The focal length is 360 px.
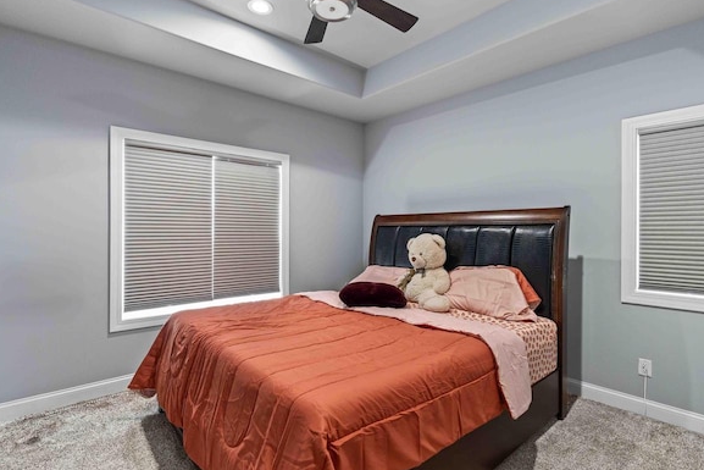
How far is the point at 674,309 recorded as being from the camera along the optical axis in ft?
7.76

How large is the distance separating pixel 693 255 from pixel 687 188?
439mm

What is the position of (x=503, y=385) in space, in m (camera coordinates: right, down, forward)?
(0.76, 0.76, 1.80)

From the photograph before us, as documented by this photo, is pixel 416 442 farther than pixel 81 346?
No

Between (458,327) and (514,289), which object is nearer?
(458,327)

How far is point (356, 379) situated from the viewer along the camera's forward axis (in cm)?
138

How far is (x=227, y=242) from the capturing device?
3552 millimetres

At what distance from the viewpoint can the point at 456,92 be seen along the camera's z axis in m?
3.55

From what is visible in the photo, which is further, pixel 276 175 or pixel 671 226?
pixel 276 175

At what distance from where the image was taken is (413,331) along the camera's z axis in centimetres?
210

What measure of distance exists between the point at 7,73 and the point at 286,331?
101 inches

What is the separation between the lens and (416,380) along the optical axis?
1449 mm

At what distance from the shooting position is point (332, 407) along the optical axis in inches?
47.2

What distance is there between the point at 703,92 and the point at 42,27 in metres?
4.35

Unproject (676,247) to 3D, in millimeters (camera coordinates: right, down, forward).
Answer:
(2161, 82, 2384)

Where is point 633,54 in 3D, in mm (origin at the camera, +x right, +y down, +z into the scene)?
(1993, -1274, 2562)

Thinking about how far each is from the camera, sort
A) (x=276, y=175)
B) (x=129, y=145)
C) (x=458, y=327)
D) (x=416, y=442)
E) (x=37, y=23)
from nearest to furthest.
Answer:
(x=416, y=442), (x=458, y=327), (x=37, y=23), (x=129, y=145), (x=276, y=175)

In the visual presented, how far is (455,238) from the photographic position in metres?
3.14

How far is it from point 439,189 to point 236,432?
9.85 feet

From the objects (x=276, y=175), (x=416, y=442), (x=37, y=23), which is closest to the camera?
(x=416, y=442)

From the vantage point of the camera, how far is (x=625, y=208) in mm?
2548

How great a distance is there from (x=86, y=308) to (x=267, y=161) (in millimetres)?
2024

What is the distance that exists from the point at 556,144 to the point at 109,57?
360 cm
